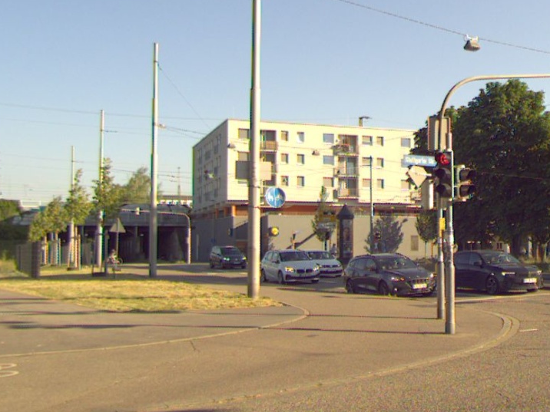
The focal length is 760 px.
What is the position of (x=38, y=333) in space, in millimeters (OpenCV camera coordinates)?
(-3750, 1986, 13217)

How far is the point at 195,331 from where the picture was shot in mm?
13017

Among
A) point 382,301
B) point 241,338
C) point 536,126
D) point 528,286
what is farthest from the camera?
point 536,126

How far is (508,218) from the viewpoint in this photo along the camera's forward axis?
179ft

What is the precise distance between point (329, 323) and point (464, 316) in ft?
9.59

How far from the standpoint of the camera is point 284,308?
16.7 m

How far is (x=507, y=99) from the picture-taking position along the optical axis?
174 ft

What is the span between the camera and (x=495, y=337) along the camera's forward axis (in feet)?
38.6

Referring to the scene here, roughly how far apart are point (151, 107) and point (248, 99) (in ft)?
49.6

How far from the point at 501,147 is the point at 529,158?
85.7 inches

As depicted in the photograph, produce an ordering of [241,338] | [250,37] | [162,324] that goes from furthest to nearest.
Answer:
[250,37] → [162,324] → [241,338]

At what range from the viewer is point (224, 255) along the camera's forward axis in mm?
56904

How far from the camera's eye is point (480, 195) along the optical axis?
57269 mm

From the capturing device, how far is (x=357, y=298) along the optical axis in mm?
19104

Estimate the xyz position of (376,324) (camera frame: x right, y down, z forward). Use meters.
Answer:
(1.87, 2.08, 13.75)

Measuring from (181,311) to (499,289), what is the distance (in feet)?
35.8

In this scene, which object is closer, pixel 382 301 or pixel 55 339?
pixel 55 339

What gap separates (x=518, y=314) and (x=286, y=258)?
20794 millimetres

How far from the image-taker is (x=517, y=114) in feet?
173

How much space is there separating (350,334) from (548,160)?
134ft

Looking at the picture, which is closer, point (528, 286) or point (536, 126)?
point (528, 286)

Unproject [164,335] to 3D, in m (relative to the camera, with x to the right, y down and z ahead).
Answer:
(-1.72, 2.02, 12.83)

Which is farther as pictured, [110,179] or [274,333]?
[110,179]
